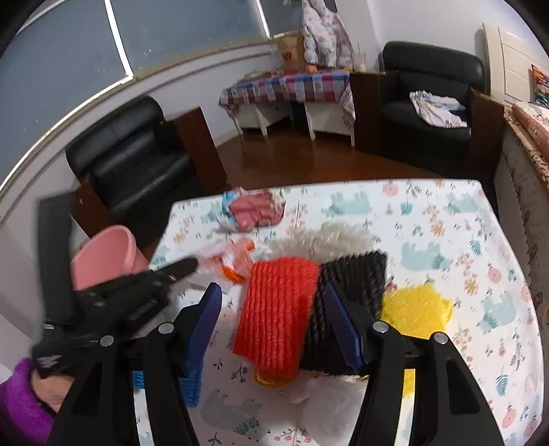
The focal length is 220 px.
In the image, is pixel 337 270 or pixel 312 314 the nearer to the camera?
pixel 312 314

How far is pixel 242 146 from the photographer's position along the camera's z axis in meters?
1.835

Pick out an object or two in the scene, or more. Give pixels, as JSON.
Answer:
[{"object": "yellow foam net", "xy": [416, 311]}, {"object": "blue foam net", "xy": [191, 388]}]

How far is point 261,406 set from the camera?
0.129 meters

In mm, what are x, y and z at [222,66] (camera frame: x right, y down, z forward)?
(-493, -1508, 1638)

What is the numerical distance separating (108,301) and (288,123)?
2183 millimetres

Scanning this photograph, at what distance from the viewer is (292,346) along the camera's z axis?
0.424 ft

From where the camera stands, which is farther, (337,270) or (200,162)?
(200,162)

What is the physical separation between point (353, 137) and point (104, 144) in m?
1.691

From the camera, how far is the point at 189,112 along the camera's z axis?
0.989 metres

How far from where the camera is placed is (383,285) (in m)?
0.129

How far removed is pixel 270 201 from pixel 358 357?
21.9 cm

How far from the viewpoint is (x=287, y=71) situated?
1.521m

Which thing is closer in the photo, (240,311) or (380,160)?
(240,311)

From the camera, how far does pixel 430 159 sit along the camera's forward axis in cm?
91.7

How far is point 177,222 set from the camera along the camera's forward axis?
0.323m

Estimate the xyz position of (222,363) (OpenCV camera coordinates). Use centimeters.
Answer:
(-4.8, 12.9, 16.5)

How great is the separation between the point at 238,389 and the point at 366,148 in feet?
4.658
